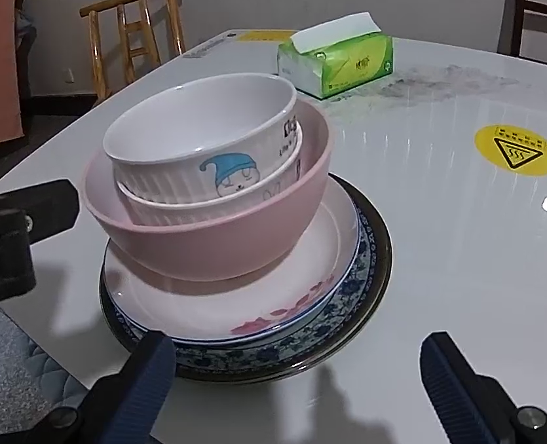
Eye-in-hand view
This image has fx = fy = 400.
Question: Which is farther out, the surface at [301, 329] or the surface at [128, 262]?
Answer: The surface at [128, 262] is further away.

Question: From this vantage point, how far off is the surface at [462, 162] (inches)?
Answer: Approximately 14.0 inches.

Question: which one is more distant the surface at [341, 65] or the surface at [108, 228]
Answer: That's the surface at [341, 65].

